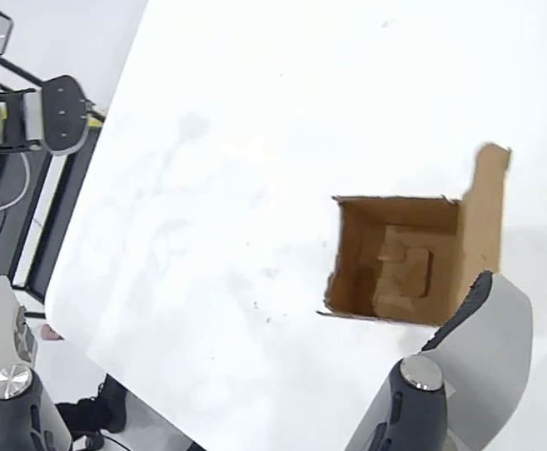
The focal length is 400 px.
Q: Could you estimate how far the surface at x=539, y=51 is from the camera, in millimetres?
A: About 344mm.
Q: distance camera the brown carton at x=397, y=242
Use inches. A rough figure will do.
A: About 14in.
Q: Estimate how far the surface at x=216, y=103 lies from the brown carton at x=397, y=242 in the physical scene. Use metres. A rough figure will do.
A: About 0.28m.
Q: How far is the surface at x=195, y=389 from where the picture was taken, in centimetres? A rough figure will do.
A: About 41cm.
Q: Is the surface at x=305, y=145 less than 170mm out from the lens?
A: No.
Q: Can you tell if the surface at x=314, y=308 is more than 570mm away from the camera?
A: No.
